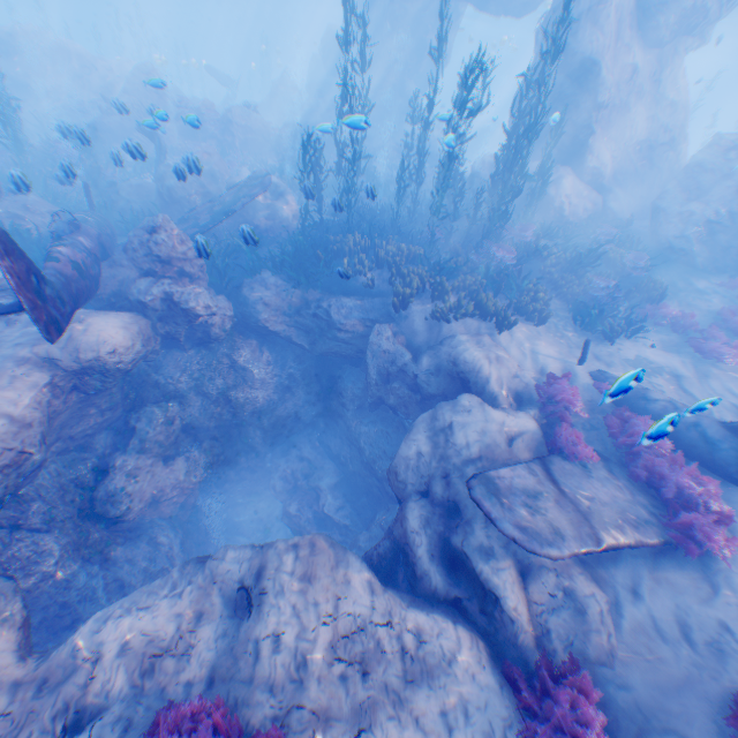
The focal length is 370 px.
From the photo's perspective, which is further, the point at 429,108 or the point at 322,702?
the point at 429,108

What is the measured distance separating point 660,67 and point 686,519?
74.3 ft

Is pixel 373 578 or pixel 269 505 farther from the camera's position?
pixel 269 505

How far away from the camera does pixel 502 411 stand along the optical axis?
8.99m

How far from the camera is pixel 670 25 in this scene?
1673 centimetres

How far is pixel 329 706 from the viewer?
5.06 metres

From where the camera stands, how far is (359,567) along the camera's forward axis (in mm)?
6699

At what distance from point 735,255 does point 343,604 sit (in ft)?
67.8

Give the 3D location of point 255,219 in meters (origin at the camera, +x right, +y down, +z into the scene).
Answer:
(-4.61, -6.05, 14.96)

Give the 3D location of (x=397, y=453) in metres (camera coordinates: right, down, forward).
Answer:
(0.67, 2.01, 8.74)

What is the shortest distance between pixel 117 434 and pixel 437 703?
9.45 meters

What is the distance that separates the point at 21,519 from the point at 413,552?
7998 mm

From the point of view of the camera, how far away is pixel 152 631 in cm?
574

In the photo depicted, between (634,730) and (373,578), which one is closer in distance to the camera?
(634,730)

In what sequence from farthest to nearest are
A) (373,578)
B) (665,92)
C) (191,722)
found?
1. (665,92)
2. (373,578)
3. (191,722)

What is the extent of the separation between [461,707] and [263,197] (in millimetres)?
16904

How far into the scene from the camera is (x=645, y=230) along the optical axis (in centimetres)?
1828

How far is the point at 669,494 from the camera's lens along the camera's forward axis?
718 centimetres

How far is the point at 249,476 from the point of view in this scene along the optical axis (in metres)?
14.4

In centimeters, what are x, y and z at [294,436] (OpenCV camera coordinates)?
(-294, 267, 1460)

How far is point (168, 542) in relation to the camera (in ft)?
33.0

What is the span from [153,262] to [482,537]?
10.6m

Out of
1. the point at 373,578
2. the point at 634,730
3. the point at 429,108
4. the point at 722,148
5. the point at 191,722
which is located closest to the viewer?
the point at 191,722
